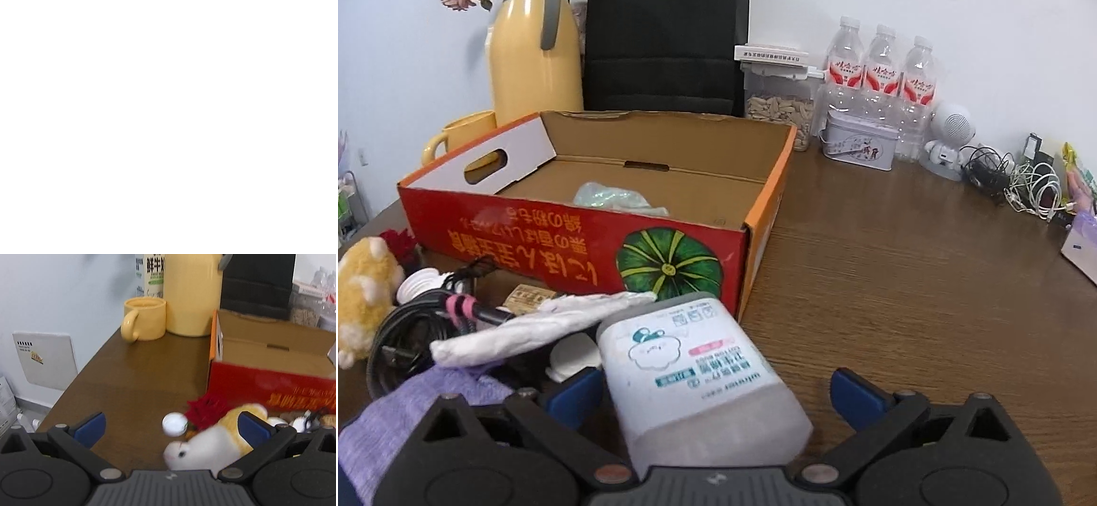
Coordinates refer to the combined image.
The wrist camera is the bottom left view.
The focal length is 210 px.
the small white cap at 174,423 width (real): 3 centimetres
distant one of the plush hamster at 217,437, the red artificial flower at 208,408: the red artificial flower
